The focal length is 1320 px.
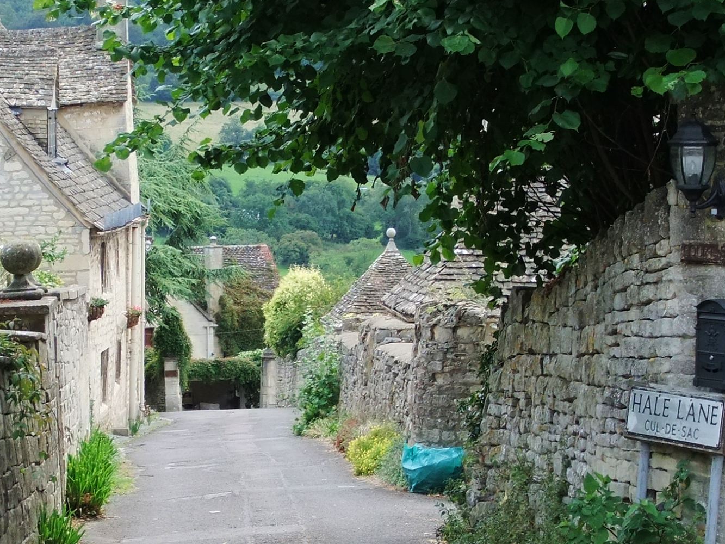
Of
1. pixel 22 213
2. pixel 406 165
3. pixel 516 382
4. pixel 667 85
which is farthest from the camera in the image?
pixel 22 213

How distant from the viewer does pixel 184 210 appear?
36.7 m

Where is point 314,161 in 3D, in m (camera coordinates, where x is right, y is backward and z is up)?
(-0.38, -10.53, 0.87)

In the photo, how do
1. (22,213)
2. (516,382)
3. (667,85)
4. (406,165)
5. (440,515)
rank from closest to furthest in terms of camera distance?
1. (667,85)
2. (406,165)
3. (516,382)
4. (440,515)
5. (22,213)

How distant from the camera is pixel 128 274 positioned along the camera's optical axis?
104 feet

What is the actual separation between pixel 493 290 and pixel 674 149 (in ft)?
13.3

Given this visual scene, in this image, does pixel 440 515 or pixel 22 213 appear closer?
pixel 440 515

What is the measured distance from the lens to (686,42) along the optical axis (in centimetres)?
794

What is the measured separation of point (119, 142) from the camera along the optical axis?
32.7ft

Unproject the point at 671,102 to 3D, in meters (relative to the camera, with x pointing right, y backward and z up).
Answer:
(1.93, -8.59, 1.07)

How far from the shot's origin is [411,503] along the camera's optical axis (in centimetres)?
1639

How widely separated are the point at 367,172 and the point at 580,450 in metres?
2.77

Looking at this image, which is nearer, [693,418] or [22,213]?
[693,418]

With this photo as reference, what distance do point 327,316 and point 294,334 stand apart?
880 centimetres

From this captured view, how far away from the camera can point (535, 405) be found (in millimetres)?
11131

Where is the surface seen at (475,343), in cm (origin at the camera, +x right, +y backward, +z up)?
(156, -1859, -100)

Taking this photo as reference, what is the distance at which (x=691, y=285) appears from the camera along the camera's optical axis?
8.30 meters

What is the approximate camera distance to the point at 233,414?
4023 centimetres

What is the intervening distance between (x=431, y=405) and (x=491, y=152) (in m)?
9.44

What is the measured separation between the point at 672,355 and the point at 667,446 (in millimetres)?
587

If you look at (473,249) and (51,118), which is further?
(51,118)

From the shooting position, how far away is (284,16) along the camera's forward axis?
360 inches

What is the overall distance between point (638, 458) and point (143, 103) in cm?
2651
